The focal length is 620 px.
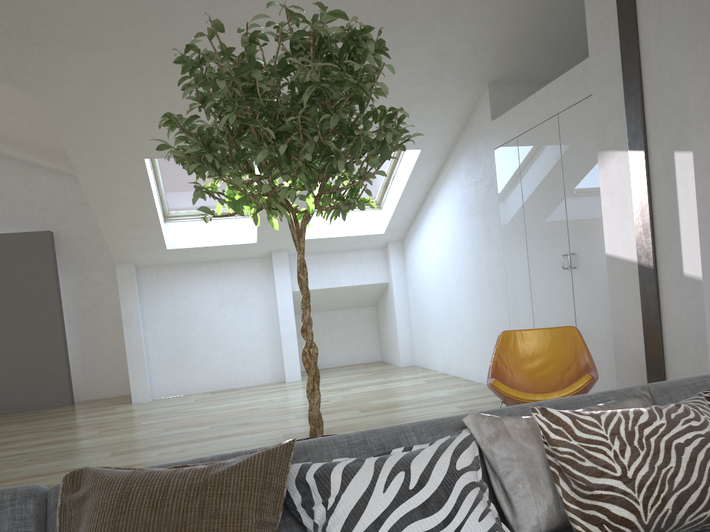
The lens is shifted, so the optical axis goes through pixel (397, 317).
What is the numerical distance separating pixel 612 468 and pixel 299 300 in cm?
732

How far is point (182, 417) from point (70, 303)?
315 centimetres

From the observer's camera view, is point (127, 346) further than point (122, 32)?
Yes

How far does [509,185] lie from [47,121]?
4.07m

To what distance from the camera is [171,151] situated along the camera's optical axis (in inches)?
72.1

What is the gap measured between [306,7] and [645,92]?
2.44 metres

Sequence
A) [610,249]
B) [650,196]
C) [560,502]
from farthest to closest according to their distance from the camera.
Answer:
1. [610,249]
2. [650,196]
3. [560,502]

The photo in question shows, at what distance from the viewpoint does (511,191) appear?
539 cm

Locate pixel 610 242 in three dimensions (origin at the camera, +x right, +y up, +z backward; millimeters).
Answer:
(1349, 471, -3899)

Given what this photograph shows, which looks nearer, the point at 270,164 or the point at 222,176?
the point at 222,176

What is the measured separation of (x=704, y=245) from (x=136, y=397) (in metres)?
6.52

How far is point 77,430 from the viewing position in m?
6.04

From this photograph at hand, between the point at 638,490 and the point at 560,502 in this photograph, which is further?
the point at 560,502

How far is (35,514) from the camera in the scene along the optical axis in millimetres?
1442

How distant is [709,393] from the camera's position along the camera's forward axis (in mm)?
1705

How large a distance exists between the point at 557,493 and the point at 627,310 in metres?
2.53

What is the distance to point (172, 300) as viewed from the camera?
7718 millimetres

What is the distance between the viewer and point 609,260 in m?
3.93

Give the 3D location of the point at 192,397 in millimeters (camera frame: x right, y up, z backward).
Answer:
(-2509, -982, -7524)

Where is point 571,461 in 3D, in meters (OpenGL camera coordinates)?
(0.42, -0.35, -1.49)

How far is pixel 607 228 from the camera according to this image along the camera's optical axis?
392cm

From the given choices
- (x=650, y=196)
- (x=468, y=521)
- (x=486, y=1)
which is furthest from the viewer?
(x=486, y=1)

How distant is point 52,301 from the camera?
781 cm
